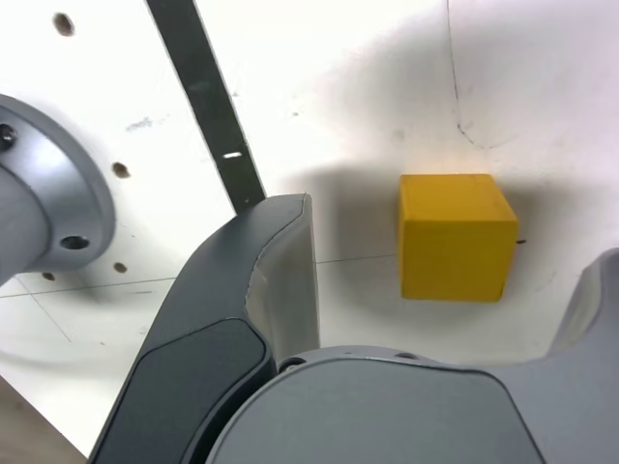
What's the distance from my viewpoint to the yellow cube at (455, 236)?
14.0 centimeters
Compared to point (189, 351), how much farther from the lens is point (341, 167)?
10.6 centimeters
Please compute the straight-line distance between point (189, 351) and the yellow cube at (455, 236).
10.6 centimeters
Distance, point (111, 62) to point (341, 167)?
11.2 centimeters
